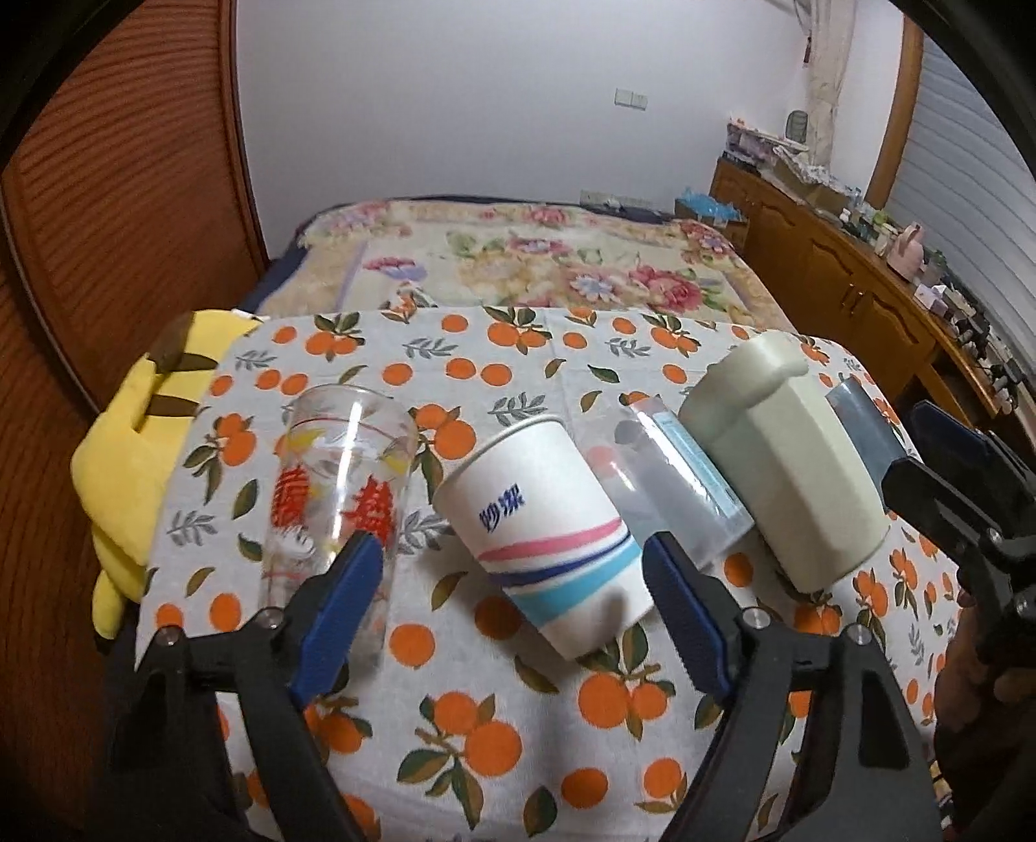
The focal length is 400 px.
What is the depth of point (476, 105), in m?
1.383
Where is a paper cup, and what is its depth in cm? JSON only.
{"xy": [530, 510], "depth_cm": 14.0}
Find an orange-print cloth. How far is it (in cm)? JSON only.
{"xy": [472, 735], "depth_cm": 13.2}
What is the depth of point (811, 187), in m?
1.091
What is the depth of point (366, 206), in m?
1.035
